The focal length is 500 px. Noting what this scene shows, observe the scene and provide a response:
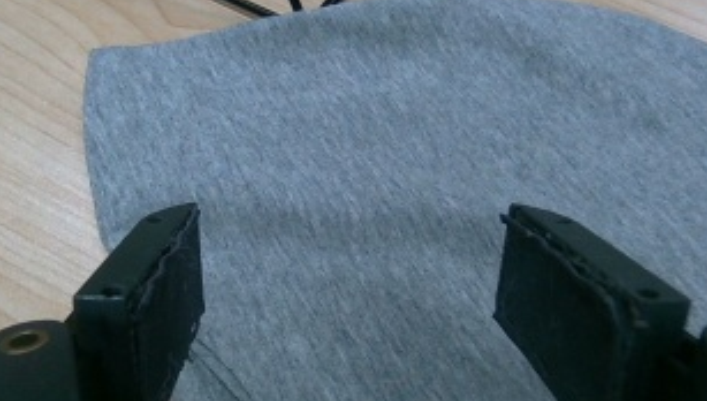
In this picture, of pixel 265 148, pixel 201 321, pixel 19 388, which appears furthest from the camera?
pixel 265 148

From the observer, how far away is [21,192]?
0.144 m

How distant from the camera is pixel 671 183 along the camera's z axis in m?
0.158

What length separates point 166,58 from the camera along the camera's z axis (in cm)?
16.3

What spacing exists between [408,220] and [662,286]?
0.078 metres

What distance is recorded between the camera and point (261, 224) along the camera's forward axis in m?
0.141

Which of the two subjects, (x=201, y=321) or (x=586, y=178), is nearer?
(x=201, y=321)

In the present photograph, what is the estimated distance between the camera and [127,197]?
0.450 ft

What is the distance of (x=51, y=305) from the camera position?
5.09 inches

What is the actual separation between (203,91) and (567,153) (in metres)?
0.116

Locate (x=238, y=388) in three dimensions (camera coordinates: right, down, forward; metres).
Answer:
(-0.029, 0.047, 0.122)

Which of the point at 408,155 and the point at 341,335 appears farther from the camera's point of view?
the point at 408,155

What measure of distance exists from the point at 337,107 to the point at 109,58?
0.250 feet

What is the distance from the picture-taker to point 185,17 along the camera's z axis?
0.182 meters

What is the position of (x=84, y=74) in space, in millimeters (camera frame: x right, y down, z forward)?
(-94, -44, 167)

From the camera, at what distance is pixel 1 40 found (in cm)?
17.1

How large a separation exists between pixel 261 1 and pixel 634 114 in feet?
0.443

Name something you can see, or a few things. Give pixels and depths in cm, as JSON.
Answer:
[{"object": "grey cloth", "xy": [374, 160], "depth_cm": 15.5}]
